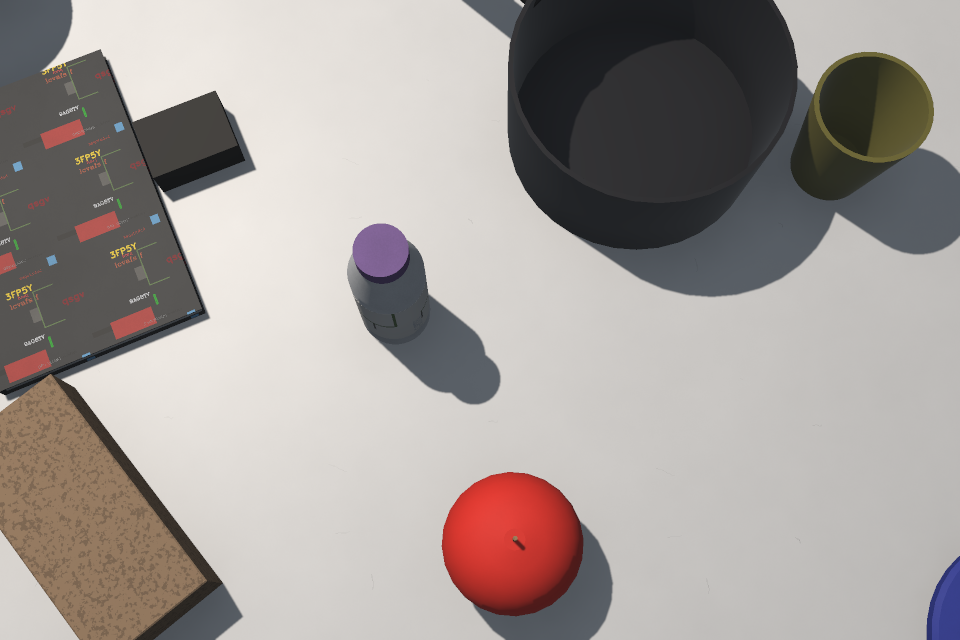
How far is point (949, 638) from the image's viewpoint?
68.1cm

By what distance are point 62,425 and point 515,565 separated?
276mm

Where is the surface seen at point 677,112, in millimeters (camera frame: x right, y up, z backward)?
(131, 138, -773)

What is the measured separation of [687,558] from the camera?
0.705 meters

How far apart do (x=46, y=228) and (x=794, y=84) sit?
18.56 inches

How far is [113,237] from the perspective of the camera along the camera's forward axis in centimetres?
74.2

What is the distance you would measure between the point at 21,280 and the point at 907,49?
0.603 metres

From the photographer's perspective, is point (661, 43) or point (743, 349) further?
point (661, 43)

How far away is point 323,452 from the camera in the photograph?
0.720 meters

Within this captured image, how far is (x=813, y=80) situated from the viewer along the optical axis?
30.84 inches

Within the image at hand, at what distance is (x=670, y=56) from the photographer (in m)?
0.783

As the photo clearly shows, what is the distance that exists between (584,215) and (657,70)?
135 millimetres

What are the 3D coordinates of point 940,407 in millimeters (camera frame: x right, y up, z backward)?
(289, -55, -729)

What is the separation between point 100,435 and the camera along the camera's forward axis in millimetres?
687

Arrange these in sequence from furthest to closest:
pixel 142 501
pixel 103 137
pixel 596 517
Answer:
pixel 103 137 > pixel 596 517 > pixel 142 501

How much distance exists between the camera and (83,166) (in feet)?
2.472

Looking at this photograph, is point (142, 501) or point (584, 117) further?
point (584, 117)
